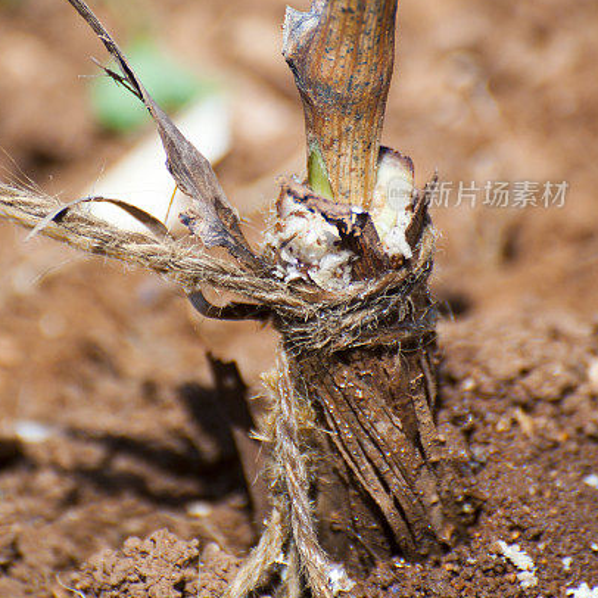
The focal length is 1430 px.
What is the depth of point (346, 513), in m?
0.25
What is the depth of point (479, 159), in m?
0.36
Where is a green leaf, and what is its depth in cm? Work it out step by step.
Position in the image: (155, 81)
Edge pixels: (92, 111), (190, 71)
Size in the image = √((190 − 92)² + (111 − 71)²) = 106 px
Actual size ≈ 2.8 cm
Distance from the camera = focal length × actual size / size in the image = 1430 × 2.8 / 106 = 37.8 cm
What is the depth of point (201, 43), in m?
0.40
